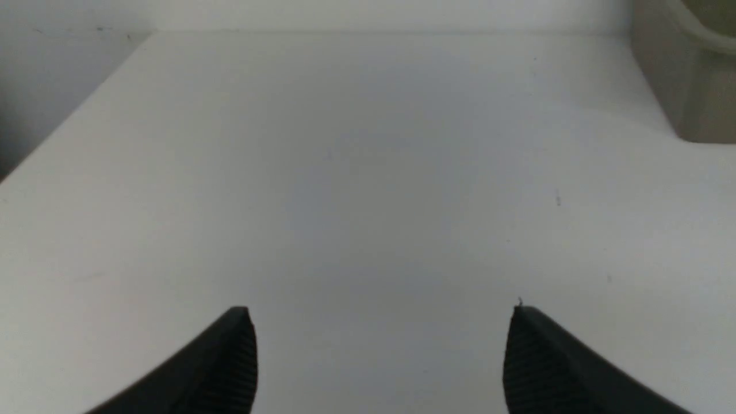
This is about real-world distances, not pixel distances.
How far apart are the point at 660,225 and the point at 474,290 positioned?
0.136 metres

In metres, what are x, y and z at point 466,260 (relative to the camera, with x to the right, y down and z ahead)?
(0.057, 0.028, 0.313)

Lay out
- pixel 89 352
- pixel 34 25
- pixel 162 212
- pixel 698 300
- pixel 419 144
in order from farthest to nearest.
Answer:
pixel 34 25
pixel 419 144
pixel 162 212
pixel 698 300
pixel 89 352

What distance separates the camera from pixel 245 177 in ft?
1.231

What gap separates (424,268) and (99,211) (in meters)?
0.221

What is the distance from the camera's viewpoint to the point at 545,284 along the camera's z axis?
0.980 ft

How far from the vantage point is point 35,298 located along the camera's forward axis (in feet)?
0.967

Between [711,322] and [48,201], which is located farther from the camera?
[48,201]

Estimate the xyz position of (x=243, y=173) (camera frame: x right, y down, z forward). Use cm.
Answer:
(-9.3, -2.9, 38.0)

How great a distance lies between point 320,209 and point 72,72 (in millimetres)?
436

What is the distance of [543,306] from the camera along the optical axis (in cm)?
28.7

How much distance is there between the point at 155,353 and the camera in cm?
26.7

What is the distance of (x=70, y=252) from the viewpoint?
322mm

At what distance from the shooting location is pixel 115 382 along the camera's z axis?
0.838 feet

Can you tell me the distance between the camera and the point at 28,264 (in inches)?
12.39

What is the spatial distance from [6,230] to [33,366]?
121 millimetres

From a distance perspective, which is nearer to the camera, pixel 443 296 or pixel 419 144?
pixel 443 296

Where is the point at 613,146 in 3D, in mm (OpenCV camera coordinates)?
(184, -50, 394)

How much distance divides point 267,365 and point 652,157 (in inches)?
12.19

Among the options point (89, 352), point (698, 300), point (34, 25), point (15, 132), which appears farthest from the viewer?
point (15, 132)

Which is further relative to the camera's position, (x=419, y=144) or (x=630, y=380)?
(x=419, y=144)

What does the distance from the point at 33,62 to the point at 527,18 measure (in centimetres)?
55.5

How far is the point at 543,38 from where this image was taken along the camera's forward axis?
1.756 ft
